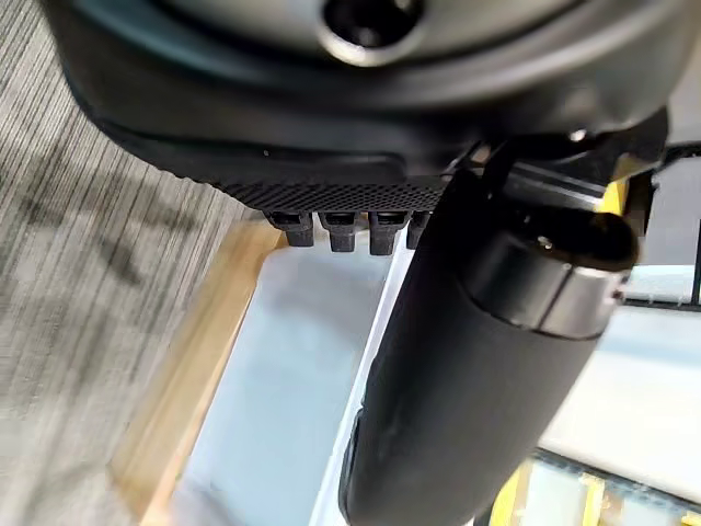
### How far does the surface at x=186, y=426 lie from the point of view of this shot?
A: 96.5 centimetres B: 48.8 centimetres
B

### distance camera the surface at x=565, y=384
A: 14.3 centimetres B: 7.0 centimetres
B

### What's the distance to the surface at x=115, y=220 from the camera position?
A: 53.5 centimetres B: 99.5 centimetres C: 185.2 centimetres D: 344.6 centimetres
A

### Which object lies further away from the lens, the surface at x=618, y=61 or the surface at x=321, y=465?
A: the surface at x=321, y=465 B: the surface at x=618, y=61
A

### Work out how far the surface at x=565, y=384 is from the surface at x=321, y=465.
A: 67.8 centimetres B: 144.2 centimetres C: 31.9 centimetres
C

